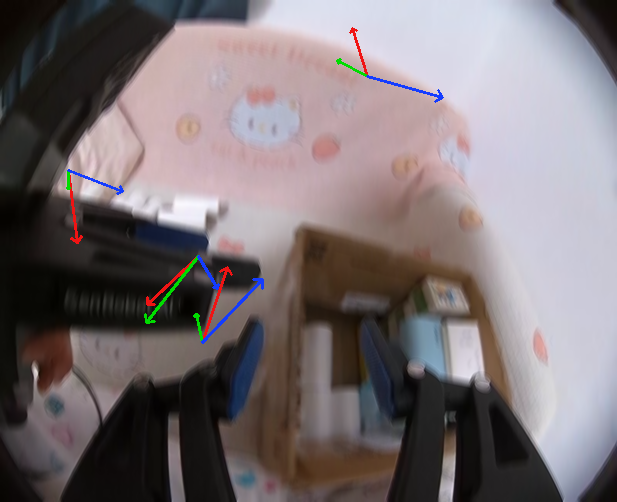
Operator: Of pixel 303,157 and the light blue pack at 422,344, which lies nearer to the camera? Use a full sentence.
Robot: Between the light blue pack at 422,344 and pixel 303,157, the nearer to the camera turns out to be the light blue pack at 422,344.
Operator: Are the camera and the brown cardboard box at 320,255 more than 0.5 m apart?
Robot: no
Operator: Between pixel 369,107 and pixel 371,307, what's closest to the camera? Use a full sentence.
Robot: Weighing pixel 369,107 against pixel 371,307 for camera distance, the nearer is pixel 371,307.
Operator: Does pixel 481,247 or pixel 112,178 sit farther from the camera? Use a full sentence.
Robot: In terms of distance to the camera, between pixel 481,247 and pixel 112,178 the larger belongs to pixel 112,178.
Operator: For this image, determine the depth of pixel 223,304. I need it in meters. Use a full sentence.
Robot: The range from the camera to pixel 223,304 is 0.352 m.
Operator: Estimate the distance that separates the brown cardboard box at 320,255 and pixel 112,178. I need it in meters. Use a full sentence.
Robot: Measured point to point, the brown cardboard box at 320,255 and pixel 112,178 are 0.518 m apart.
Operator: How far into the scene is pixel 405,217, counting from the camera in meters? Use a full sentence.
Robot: From the look of it, pixel 405,217 is 0.541 m from the camera.
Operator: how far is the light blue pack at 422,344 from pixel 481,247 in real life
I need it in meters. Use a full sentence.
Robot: The 3D distance between pixel 481,247 and the light blue pack at 422,344 comes to 0.203 m.
